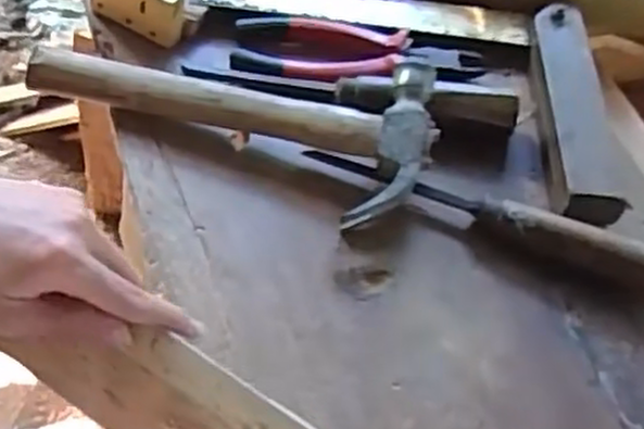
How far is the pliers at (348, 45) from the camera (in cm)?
62.0
